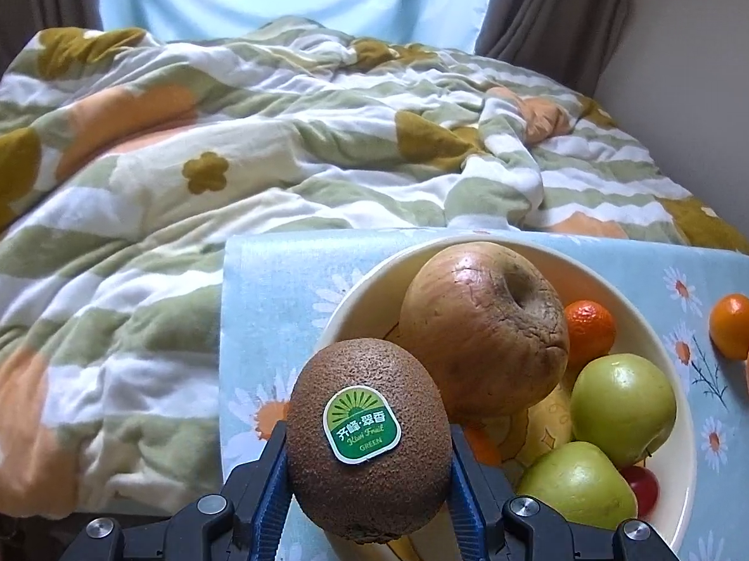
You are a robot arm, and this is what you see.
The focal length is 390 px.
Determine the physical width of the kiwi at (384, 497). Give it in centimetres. 4.4 centimeters.
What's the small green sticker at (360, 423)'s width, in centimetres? 1.8 centimeters.
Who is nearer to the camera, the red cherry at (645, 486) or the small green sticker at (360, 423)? The small green sticker.
